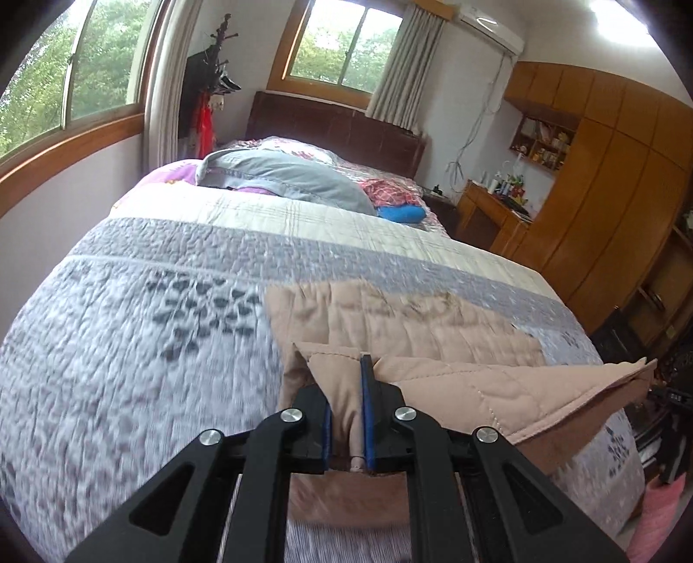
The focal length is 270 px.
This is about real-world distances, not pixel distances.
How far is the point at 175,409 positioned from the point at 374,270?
1.340 ft

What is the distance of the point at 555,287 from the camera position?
1.56m

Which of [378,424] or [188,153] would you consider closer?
[378,424]

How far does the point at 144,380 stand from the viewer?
224 mm

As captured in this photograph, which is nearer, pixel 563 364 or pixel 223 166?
pixel 563 364

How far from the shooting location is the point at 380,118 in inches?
84.98

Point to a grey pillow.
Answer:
[286, 176]

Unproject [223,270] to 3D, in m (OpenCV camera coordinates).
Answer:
(-0.196, -0.037, 0.394)

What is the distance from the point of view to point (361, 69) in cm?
194.9

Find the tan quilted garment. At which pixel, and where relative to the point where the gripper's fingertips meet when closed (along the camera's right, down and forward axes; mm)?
[433, 329], offset (139, 22, 270)

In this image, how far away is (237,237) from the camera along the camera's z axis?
470mm

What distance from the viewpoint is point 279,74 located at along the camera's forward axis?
6.072 feet

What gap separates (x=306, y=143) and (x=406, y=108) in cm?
106.0

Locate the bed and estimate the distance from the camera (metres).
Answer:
[130,325], 0.264 metres

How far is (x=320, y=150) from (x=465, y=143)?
1.67 metres

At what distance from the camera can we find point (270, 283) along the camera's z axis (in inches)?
15.89

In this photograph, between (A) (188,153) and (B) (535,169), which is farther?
(B) (535,169)

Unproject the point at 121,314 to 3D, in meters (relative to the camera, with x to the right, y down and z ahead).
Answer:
(-0.308, 0.028, 0.268)

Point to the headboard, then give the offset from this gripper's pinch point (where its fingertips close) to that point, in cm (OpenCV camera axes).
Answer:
(334,126), offset (-10.9, -165.1, 206.8)

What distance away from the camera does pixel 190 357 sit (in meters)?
0.27

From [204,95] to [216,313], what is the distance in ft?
6.76
